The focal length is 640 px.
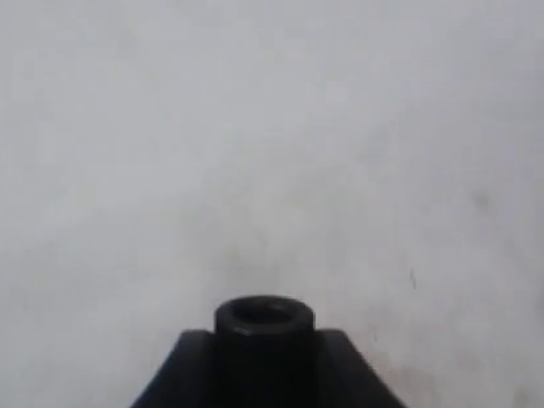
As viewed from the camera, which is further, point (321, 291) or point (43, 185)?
point (43, 185)

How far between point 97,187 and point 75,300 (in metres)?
0.08

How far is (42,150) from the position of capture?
45.9 centimetres

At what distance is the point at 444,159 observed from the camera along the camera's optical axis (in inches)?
13.40

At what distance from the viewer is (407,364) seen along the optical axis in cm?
31.1

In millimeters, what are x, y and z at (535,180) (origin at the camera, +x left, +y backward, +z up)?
(-130, -319, 12)

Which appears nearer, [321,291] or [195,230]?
[321,291]

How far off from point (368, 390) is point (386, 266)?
9.60 inches

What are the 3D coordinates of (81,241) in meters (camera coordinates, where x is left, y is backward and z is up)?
(0.124, -0.414, -0.025)

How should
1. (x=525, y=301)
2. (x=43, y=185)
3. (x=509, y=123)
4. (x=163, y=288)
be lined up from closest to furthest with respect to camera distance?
(x=525, y=301)
(x=509, y=123)
(x=163, y=288)
(x=43, y=185)

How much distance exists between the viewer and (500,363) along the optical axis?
0.973ft

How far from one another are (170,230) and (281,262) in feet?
0.26

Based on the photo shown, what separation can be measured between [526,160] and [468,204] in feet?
0.12

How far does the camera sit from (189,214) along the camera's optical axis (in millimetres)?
390

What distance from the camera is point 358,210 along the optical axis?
34.9 cm

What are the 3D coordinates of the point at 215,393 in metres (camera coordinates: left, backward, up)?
(0.009, -0.106, -0.031)

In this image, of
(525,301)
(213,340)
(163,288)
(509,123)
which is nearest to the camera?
(213,340)

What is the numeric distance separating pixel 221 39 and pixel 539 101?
206 millimetres

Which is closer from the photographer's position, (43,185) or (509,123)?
(509,123)

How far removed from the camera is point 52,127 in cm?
46.3

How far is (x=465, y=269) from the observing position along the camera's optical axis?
1.040 feet

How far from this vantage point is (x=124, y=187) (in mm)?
417

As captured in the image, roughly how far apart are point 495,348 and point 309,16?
0.23 metres
